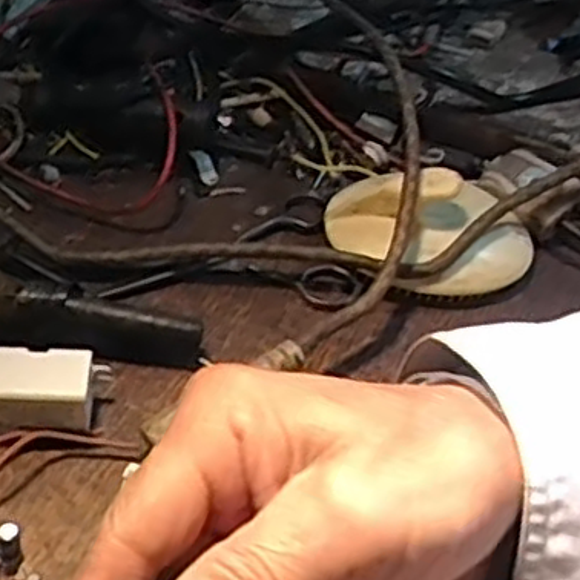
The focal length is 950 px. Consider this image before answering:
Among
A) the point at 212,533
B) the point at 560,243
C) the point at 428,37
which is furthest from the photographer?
the point at 428,37

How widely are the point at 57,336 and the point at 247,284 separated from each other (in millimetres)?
90

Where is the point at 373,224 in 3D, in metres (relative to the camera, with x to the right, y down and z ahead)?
(0.038, -0.030, 0.444)

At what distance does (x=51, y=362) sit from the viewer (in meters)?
0.350

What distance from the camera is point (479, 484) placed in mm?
249

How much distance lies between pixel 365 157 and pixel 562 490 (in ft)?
0.834

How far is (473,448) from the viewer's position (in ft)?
0.840

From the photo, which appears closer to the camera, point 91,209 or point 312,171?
point 91,209

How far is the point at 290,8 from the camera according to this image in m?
0.550

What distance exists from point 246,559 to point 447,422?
0.217 feet

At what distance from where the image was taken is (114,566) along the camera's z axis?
0.784 ft

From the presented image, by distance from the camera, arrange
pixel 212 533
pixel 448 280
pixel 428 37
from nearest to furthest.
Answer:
pixel 212 533 < pixel 448 280 < pixel 428 37

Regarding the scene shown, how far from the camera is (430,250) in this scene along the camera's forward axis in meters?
0.430

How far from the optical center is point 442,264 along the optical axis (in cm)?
42.4

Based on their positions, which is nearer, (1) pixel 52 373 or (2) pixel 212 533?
(2) pixel 212 533

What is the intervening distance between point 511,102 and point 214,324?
203 millimetres

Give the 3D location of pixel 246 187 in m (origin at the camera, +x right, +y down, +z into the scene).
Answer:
(-0.022, -0.051, 0.477)

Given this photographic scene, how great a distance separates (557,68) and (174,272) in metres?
0.249

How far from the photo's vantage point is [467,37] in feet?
1.768

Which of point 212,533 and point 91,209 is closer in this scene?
point 212,533

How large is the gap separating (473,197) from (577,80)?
0.339 feet

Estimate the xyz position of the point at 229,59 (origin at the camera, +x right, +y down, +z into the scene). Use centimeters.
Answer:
(-3.3, -12.7, 51.7)

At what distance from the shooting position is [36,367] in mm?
348
